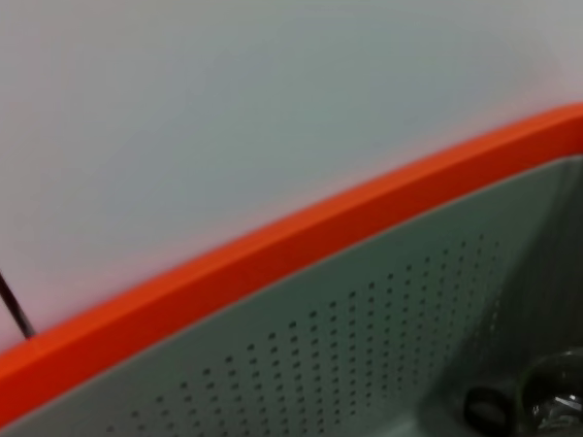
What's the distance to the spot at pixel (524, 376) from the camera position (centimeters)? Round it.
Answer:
I'd say 34 centimeters.
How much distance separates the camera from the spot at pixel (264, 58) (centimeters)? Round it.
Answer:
The spot at pixel (264, 58) sits about 20 centimeters away.
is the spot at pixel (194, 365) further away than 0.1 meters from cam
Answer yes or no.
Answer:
Yes
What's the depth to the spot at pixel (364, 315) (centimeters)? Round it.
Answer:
Somewhere near 29 centimeters.
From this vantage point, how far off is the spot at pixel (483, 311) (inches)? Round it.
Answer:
14 inches.
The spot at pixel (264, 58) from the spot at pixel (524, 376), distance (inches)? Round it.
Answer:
About 10 inches, straight-line.
